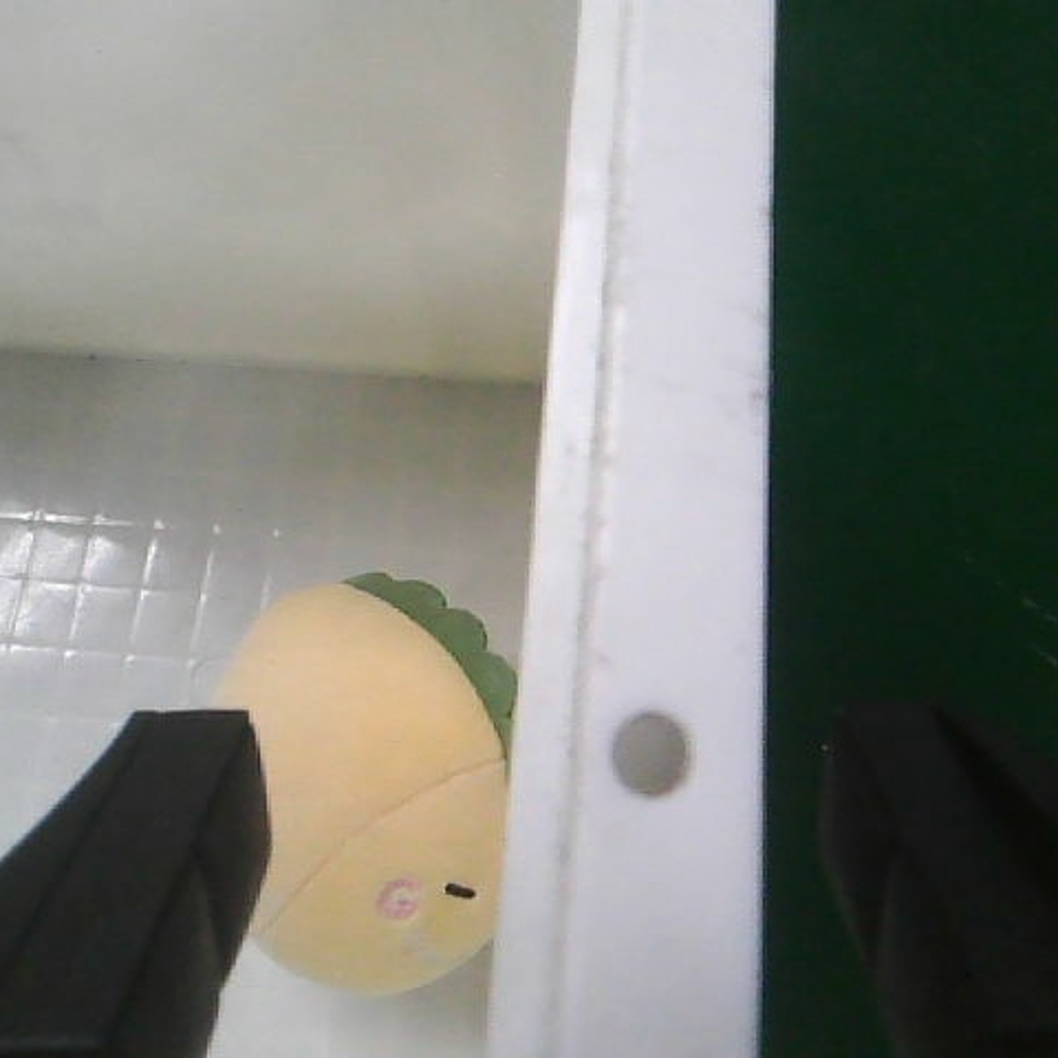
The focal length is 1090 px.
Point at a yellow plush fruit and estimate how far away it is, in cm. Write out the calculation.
Location: (373, 688)
Edges: (351, 581), (409, 987)
Apparent size = √((409 - 351)² + (987 - 581)²) = 410 px
True size ≈ 9.0 cm
Distance = focal length · true size / apparent size = 1090 · 9.0 / 410 = 23.9 cm
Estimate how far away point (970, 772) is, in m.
0.099
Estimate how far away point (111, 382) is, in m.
0.348
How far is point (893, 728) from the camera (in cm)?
10.6
